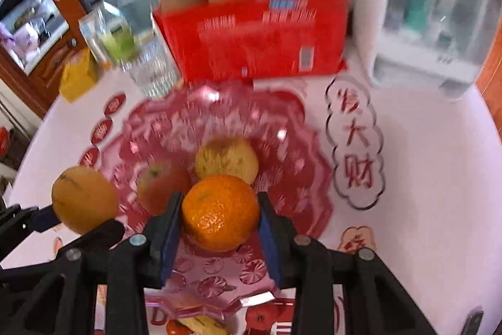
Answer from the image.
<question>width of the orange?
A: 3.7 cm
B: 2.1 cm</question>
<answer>A</answer>
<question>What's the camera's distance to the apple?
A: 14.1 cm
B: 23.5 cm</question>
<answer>B</answer>
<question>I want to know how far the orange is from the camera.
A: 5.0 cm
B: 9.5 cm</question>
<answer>B</answer>
